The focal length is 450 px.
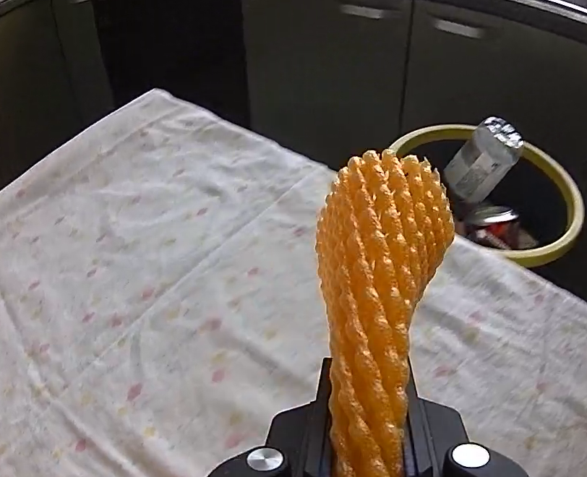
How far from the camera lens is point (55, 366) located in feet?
0.87

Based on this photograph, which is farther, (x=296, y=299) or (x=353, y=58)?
(x=353, y=58)

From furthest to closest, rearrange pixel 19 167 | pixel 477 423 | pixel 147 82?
pixel 19 167 > pixel 147 82 > pixel 477 423

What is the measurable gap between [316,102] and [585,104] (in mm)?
572

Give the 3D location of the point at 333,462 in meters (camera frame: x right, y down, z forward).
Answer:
(0.007, 0.044, 0.079)

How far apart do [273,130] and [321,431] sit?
1.07 m

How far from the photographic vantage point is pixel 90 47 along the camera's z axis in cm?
128.0

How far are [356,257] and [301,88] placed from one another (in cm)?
92.8

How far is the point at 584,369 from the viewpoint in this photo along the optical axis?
0.24 metres

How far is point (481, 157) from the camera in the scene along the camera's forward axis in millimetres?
467

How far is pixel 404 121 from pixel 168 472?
818 millimetres

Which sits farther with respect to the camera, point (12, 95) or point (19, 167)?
point (19, 167)

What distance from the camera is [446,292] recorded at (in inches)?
11.35

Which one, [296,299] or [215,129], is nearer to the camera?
[296,299]

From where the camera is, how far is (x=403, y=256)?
110 mm

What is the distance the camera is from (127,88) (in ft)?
4.33

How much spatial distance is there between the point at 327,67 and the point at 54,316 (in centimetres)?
77.4

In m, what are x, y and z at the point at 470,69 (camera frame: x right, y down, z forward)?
(0.311, -0.315, 0.722)

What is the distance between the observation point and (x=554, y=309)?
27.0 centimetres

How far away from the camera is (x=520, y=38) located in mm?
629

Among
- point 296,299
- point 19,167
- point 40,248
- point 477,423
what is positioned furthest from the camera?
point 19,167

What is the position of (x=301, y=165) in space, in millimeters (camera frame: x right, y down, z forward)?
(6, -65, 396)

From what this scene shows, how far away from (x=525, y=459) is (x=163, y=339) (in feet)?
0.77
